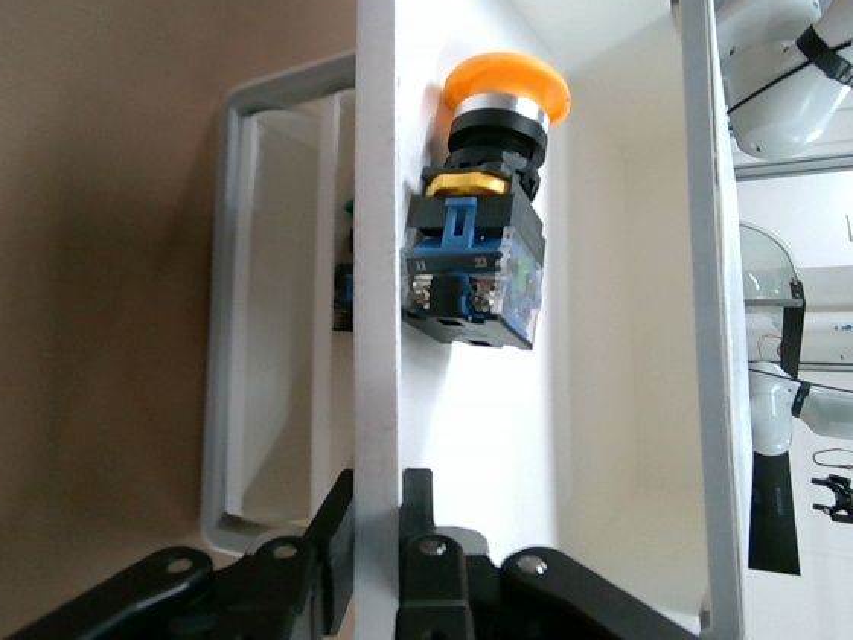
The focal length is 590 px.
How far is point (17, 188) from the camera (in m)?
0.274
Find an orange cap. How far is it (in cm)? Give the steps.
Location: (517, 75)
Edge pixels: (449, 75), (569, 94)
Size in the image = √((569 - 449)² + (94 - 75)²) = 121 px
True size ≈ 4.2 cm
Distance from the camera = focal length · true size / size in the image = 590 · 4.2 / 121 = 20.5 cm
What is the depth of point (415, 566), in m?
0.112
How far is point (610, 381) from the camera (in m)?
0.312
